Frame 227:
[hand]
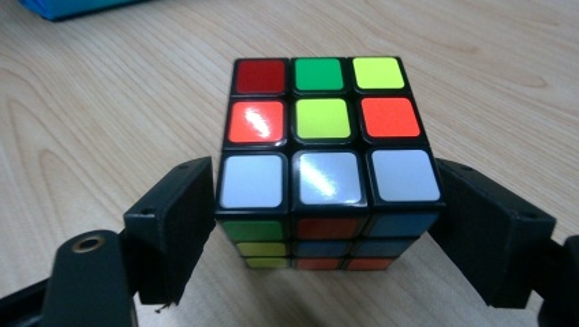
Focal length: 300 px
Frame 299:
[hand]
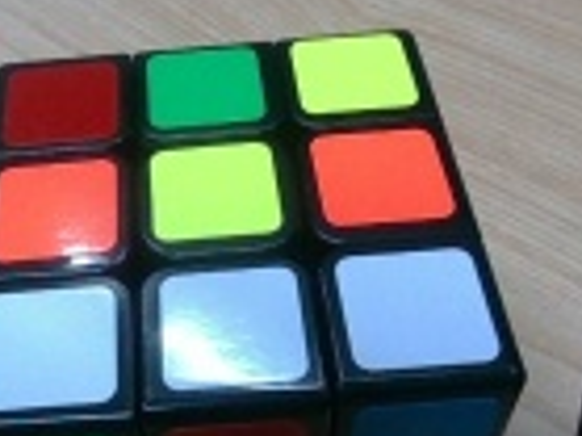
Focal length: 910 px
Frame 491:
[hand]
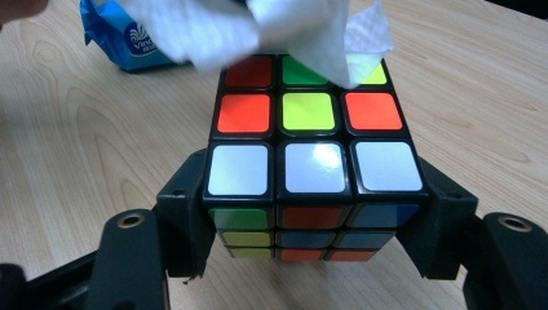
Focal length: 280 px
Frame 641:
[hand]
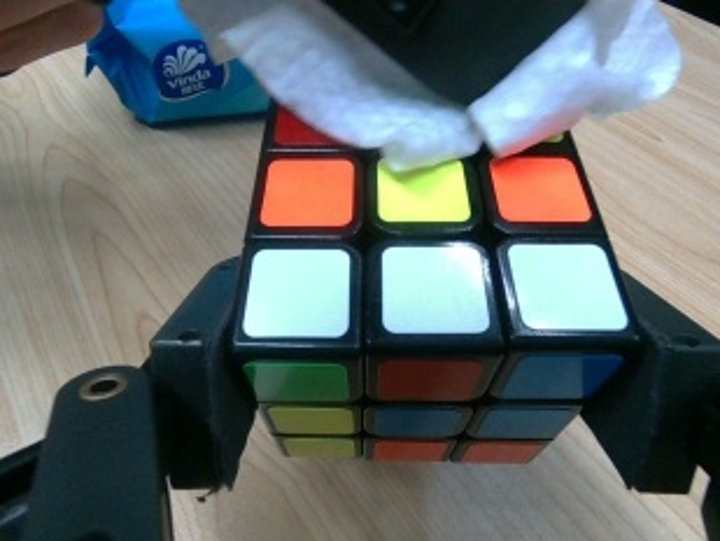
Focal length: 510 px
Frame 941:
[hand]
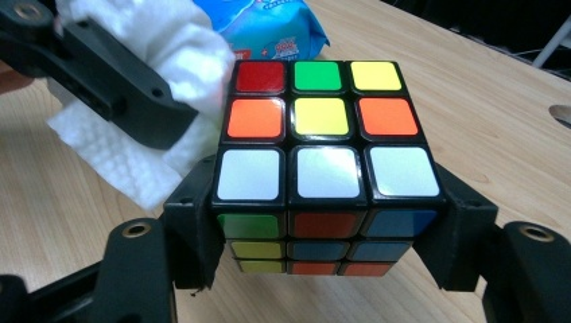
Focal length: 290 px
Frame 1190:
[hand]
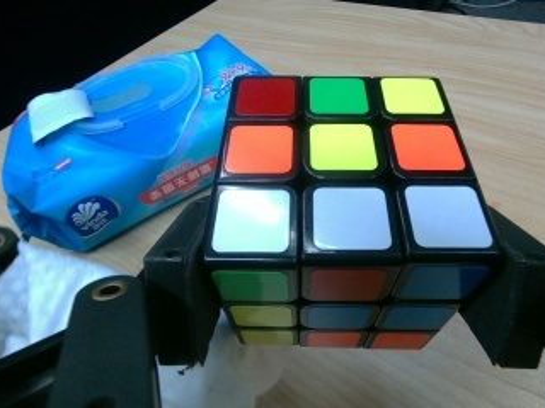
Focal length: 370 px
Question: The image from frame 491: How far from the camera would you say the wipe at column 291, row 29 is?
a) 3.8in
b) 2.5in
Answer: b) 2.5in

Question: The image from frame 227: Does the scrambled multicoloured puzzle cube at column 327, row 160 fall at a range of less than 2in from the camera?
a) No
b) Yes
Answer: a) No

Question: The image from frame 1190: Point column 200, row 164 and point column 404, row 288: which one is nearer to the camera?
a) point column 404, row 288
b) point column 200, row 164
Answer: a) point column 404, row 288

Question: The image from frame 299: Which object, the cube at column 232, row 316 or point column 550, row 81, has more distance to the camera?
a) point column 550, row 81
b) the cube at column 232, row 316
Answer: a) point column 550, row 81

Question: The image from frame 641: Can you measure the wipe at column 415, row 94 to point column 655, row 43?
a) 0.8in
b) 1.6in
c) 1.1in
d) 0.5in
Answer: b) 1.6in

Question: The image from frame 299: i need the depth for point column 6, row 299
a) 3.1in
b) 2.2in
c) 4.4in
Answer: a) 3.1in

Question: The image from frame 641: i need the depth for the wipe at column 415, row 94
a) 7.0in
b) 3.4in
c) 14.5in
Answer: b) 3.4in

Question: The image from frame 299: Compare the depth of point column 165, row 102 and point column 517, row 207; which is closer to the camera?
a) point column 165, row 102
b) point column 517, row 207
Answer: a) point column 165, row 102

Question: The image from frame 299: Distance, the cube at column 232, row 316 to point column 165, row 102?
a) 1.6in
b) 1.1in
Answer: b) 1.1in

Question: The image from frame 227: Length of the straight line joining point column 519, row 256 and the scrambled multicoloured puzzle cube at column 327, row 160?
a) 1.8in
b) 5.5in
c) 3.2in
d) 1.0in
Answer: a) 1.8in

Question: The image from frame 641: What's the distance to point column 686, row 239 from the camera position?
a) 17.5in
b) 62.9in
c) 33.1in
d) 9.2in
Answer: d) 9.2in

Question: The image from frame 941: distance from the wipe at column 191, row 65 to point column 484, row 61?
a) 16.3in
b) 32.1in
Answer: a) 16.3in

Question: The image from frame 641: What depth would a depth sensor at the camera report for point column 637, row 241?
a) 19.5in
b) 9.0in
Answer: b) 9.0in

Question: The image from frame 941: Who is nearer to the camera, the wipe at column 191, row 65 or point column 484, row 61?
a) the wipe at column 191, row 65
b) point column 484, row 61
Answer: a) the wipe at column 191, row 65

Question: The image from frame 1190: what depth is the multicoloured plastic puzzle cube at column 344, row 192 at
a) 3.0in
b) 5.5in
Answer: a) 3.0in

